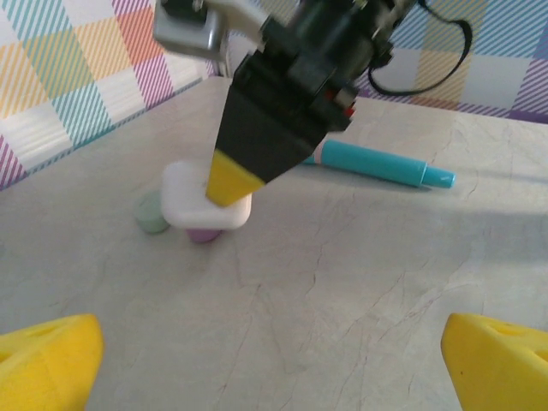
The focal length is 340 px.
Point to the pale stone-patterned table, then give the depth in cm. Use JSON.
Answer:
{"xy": [343, 282], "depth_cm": 32.3}

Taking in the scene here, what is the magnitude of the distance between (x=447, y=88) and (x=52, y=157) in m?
0.731

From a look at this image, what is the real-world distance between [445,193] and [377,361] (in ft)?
0.809

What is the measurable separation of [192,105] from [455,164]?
0.491 meters

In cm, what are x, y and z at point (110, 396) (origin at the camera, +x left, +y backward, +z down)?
(12.2, -25.6, 14.6)

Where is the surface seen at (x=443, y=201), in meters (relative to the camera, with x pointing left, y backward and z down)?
(-0.211, -0.403, -0.006)

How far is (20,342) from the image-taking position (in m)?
0.074

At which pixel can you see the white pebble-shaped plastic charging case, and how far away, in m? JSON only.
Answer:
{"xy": [208, 205], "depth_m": 0.222}

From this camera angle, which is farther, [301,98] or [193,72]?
[193,72]

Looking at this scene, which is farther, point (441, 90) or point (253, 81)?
point (441, 90)

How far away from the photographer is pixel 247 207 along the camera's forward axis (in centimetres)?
23.1

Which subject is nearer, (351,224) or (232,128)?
(232,128)

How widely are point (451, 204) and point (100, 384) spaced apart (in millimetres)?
403

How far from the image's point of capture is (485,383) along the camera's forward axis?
77 mm

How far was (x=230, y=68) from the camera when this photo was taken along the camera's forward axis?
86.0cm

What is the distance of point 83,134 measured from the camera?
0.604 meters

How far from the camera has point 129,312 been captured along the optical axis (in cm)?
31.2

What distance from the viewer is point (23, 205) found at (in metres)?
0.456

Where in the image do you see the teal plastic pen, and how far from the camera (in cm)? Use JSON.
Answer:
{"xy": [377, 163], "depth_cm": 43.1}

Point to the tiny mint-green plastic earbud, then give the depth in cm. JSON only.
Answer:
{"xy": [152, 212], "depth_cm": 38.4}

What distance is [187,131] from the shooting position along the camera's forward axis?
592 mm
